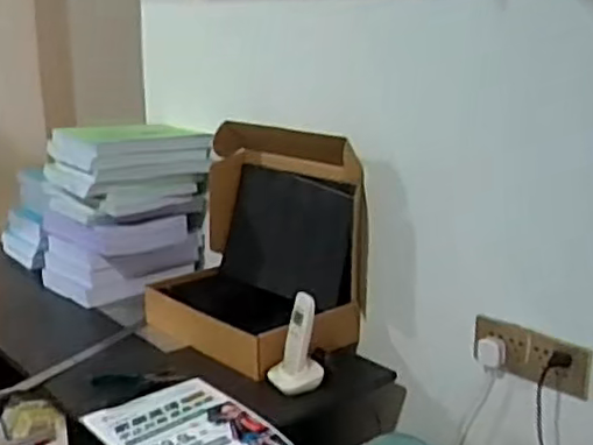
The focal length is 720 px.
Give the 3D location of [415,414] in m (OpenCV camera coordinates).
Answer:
(0.226, 0.364, 1.363)

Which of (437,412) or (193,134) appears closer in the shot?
(437,412)

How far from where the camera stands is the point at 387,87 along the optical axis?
1.411 m

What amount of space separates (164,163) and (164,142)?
5.0 cm

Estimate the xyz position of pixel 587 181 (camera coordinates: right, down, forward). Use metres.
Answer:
(0.390, -0.055, 0.955)

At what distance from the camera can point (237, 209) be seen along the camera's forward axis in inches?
63.67

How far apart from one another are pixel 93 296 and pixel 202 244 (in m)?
0.303

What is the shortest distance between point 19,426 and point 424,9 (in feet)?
4.254

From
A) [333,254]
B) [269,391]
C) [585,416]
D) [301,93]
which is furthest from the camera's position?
[301,93]

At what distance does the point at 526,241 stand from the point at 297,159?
1.763 ft

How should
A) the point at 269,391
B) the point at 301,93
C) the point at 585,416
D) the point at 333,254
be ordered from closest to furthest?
1. the point at 585,416
2. the point at 269,391
3. the point at 333,254
4. the point at 301,93

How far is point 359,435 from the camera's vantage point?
1.287m

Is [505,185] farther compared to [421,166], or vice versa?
[421,166]

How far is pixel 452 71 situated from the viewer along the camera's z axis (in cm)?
125.6

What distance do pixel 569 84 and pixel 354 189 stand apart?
1.430ft

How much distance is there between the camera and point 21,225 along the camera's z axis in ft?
6.500

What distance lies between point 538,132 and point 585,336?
1.016 ft

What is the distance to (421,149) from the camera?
4.330 ft

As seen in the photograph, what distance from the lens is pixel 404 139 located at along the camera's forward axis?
1.359 metres

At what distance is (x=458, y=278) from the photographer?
4.118ft

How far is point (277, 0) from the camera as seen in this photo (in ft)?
5.333

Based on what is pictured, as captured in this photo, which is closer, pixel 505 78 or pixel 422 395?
pixel 505 78

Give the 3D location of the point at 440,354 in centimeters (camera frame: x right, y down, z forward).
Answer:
(26.2, 24.0, 129.8)
